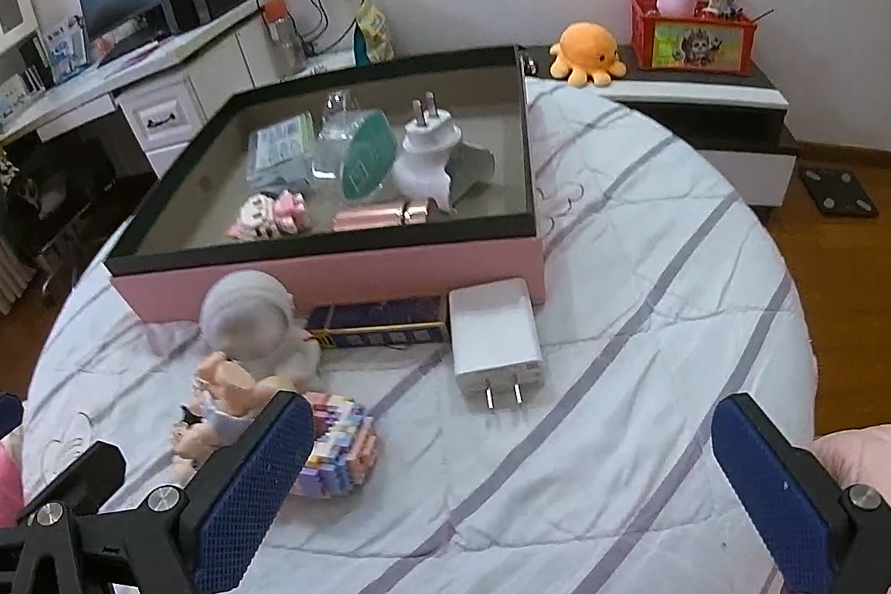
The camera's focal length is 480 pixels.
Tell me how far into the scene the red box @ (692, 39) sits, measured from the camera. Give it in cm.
109.1 centimeters
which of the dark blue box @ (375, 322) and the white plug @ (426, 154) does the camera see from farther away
the white plug
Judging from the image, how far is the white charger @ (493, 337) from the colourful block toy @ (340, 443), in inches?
3.2 inches
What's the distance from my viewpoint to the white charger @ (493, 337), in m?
0.212 meters
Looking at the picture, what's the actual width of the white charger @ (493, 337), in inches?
1.5 inches
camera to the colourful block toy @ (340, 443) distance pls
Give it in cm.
17.4 centimeters
